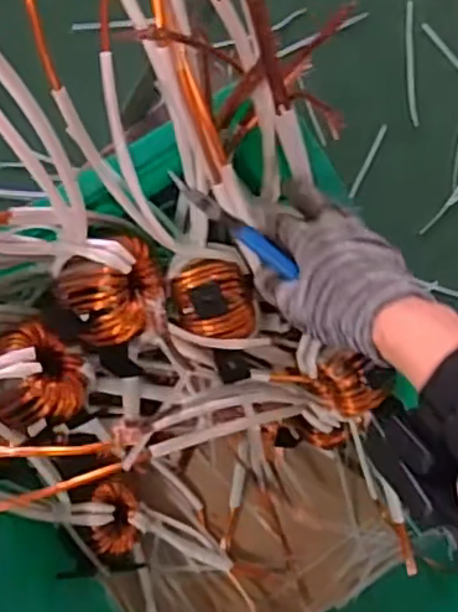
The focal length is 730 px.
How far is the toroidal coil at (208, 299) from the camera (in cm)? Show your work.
Endpoints: (168, 304), (258, 304)
Real size: about 7.3 cm
Size in pixels = 258 - 168 = 90 px
Distance from the camera = focal length * real size / size in pixels = 730 * 7.3 / 90 = 59.2 cm
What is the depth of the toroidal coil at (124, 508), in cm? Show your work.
Endpoints: (114, 478), (114, 556)
Real size: about 7.7 cm
Size in pixels = 556 - 478 = 78 px
Distance from the camera = focal length * real size / size in pixels = 730 * 7.7 / 78 = 72.1 cm
